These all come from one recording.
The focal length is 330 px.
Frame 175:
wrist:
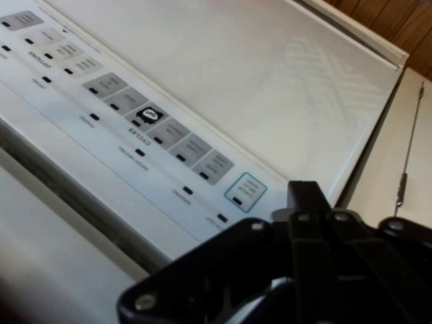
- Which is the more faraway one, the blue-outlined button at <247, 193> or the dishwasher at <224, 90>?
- The dishwasher.
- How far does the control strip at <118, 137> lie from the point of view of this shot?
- 20.0 centimetres.
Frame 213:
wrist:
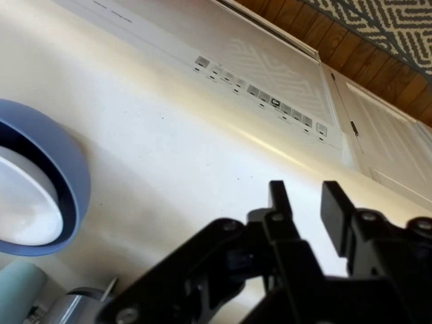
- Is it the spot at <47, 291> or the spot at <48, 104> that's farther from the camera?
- The spot at <47, 291>.
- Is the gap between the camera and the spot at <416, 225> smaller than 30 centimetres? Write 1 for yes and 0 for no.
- 1
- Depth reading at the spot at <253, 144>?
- 32.8 centimetres.
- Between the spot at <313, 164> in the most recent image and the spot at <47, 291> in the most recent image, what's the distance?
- 44.1 centimetres.
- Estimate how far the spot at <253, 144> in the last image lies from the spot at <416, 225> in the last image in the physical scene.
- 22.0 centimetres.
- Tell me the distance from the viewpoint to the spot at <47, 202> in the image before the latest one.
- 15.1 centimetres.
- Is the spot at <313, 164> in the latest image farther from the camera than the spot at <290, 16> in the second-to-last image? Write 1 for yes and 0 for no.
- 0
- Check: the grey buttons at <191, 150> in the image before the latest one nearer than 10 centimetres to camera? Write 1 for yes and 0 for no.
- 0
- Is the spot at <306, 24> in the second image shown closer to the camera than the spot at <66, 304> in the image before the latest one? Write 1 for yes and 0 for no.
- 0
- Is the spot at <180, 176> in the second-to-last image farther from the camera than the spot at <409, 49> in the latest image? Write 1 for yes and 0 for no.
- 0
